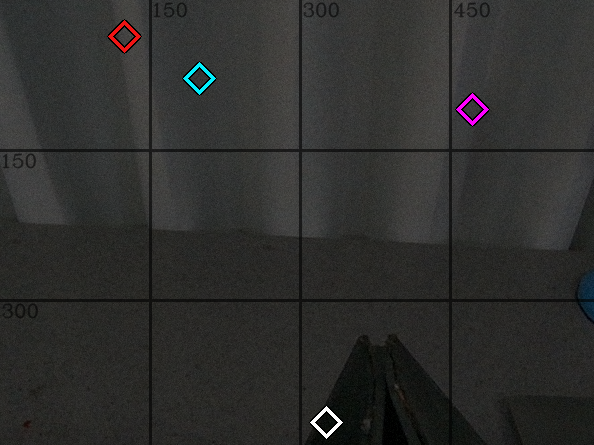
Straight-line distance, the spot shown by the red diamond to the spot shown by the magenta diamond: 13.6 inches.
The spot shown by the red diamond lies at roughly 20.3 inches from the camera.
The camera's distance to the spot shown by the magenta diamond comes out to 21.1 inches.
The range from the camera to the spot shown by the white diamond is 2.9 inches.
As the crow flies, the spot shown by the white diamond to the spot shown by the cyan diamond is 20.5 inches.
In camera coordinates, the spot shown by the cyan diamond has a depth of 21.8 inches.
